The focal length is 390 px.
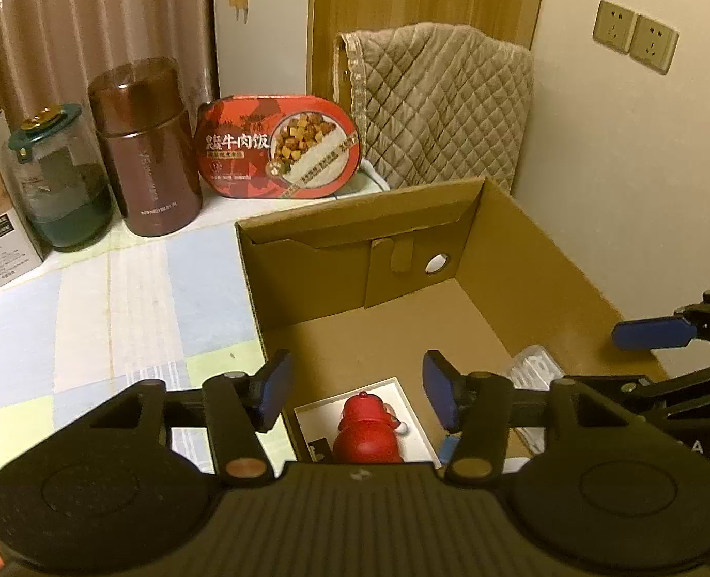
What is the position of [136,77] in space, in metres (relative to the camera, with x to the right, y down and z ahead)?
(-0.225, -0.211, 0.303)

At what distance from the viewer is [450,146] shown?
63.5 centimetres

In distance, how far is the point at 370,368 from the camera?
0.33 metres

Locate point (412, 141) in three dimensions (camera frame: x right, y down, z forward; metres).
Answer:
(0.091, -0.233, 0.576)

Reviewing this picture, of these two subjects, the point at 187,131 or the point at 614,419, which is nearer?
the point at 614,419

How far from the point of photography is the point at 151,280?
1.239 ft

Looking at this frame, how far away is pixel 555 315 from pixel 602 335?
0.05m

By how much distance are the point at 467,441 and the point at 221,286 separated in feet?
1.15

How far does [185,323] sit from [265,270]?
122 millimetres

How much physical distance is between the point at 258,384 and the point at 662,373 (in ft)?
0.76

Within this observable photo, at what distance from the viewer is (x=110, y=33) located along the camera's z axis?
818 mm

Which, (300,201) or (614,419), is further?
(300,201)

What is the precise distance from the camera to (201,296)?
370 millimetres

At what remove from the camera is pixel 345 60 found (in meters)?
0.47

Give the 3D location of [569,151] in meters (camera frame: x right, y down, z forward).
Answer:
(0.451, -0.282, 0.682)

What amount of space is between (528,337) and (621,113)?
21.75 inches

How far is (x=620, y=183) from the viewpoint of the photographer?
0.60 metres

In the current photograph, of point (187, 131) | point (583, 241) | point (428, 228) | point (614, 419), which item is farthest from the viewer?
point (583, 241)

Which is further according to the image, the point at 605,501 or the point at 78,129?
the point at 78,129

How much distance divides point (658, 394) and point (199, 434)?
0.993 ft

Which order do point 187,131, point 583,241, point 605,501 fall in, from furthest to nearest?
point 583,241
point 187,131
point 605,501

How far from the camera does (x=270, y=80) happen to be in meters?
0.66

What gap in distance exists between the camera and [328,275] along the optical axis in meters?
0.32
